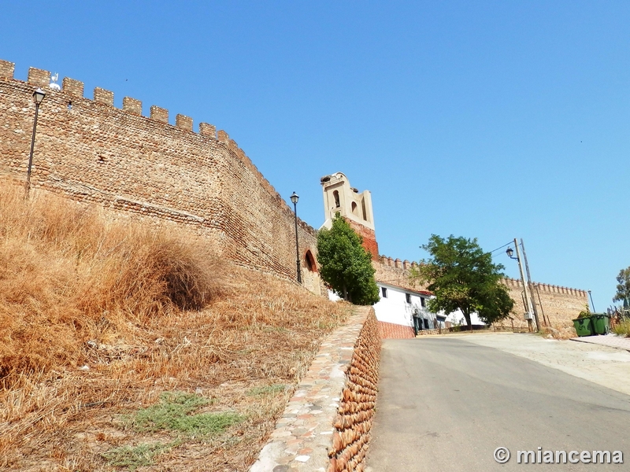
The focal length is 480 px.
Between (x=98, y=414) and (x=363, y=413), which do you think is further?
(x=363, y=413)

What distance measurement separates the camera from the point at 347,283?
24.6 m

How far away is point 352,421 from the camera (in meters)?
5.24

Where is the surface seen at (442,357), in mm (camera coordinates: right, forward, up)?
(3191, 11914, -3034)

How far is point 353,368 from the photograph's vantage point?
645 cm

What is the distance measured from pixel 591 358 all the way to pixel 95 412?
39.3 feet

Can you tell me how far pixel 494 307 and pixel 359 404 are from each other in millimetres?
26509

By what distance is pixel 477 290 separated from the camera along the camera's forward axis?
30.0 meters

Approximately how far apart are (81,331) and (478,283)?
88.3 ft

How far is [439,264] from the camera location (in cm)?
3228

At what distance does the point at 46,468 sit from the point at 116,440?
69 cm

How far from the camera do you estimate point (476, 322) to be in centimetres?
3756

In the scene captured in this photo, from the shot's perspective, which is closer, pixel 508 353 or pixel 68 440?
pixel 68 440

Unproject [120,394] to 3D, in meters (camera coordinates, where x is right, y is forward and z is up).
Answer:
(-2.30, 5.64, -1.87)

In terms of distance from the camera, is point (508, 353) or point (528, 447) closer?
point (528, 447)

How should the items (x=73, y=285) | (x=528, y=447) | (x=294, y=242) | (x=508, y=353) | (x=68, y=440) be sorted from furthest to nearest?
(x=294, y=242) > (x=508, y=353) > (x=73, y=285) > (x=528, y=447) > (x=68, y=440)

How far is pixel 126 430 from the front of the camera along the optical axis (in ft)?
15.5

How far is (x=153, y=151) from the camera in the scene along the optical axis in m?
17.2

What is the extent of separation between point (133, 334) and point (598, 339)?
1527 cm

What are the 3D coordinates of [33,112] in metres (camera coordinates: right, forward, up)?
(-8.88, 15.06, 3.89)

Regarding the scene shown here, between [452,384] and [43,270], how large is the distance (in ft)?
24.1

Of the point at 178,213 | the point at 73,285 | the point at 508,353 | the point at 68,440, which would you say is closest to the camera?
the point at 68,440

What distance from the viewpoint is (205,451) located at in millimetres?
4254
